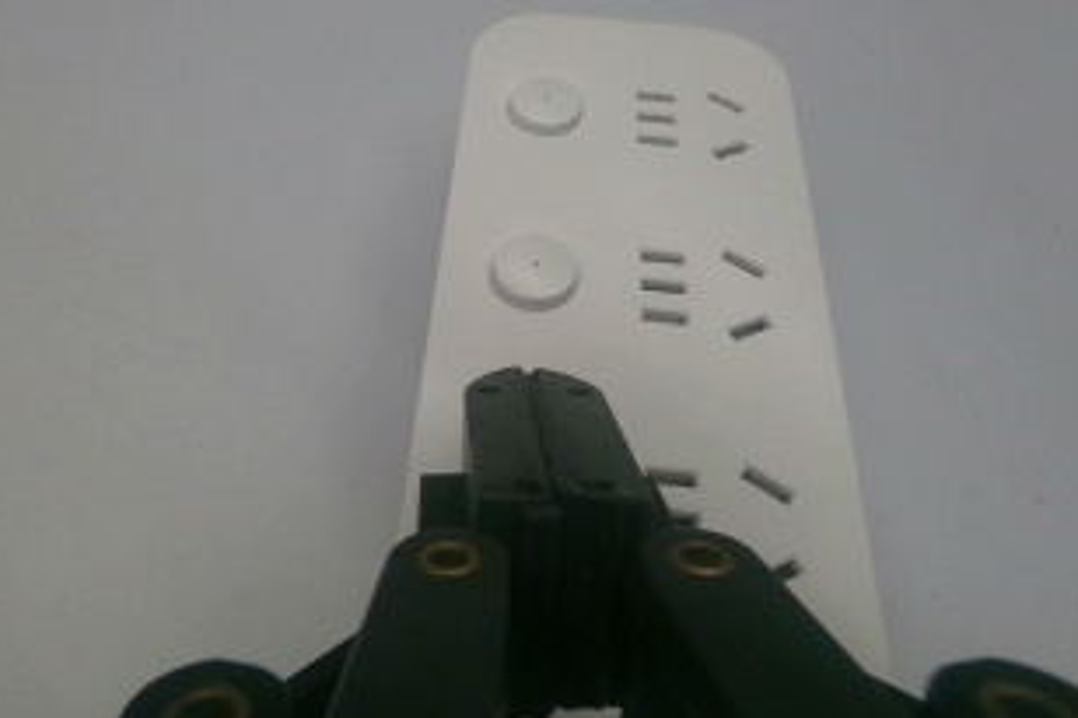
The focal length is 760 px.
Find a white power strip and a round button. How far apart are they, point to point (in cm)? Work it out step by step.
White power strip: at (628, 278), depth ~ 12.8 cm
Round button: at (547, 106), depth ~ 14.7 cm
Gap across the image ~ 3.8 cm
Depth gap = 14.7 - 12.8 = 1.9 cm
Straight-line distance = sqrt(gap across the image**2 + depth gap**2) = sqrt(3.8**2 + 1.9**2) = 4.2 cm
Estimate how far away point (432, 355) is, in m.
0.103
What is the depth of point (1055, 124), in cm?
20.4
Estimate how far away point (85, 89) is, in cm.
19.8
